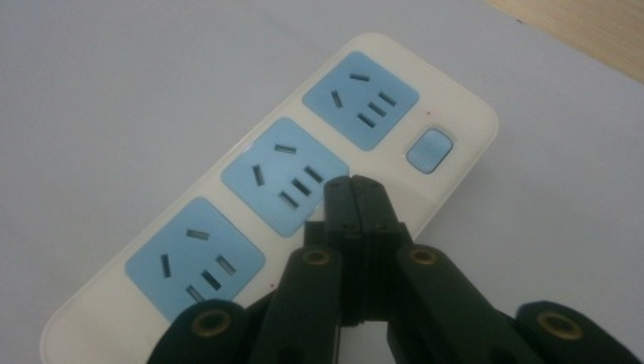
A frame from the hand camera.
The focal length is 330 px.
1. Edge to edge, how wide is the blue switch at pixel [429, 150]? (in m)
0.012 m
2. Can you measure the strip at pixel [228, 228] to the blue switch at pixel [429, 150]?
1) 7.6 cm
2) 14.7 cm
1
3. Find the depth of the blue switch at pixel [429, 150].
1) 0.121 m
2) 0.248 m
1
